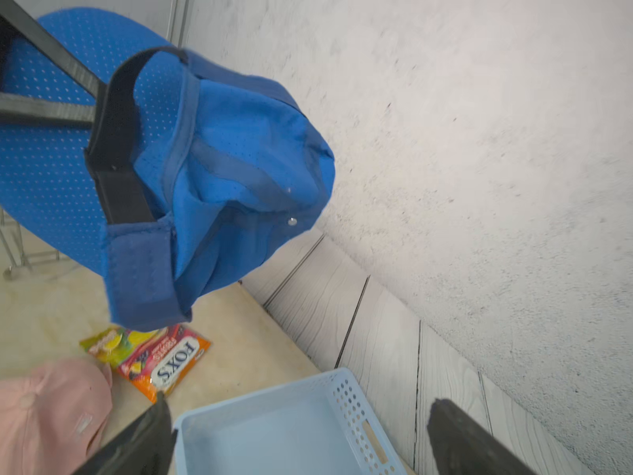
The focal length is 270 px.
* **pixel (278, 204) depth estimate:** 17.2 centimetres
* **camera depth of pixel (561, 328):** 38.1 centimetres
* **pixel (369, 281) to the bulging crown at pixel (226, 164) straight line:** 42.2 centimetres
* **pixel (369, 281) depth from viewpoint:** 52.9 centimetres
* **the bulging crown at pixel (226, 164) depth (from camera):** 15.8 centimetres
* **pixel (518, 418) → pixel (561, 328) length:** 15.4 centimetres
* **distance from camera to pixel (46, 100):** 14.6 centimetres
